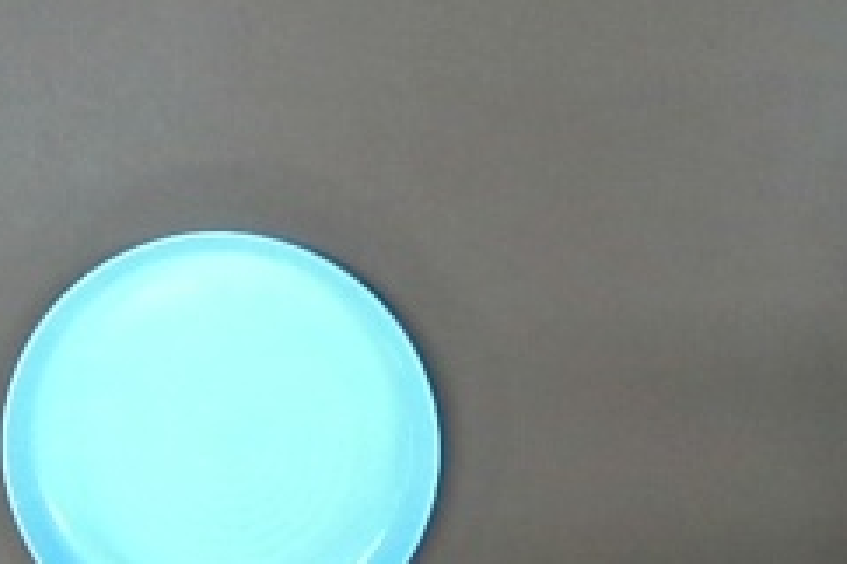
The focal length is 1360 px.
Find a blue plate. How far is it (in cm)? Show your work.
Location: (222, 446)
Edges: (1, 448), (442, 448)
Apparent span = 442 - 1 = 441 px
Actual span: about 18.7 cm
Depth = focal length * actual span / apparent span = 1360 * 18.7 / 441 = 57.7 cm
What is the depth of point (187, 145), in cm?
57.3
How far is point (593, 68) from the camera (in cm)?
57.0
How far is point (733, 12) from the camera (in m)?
0.567
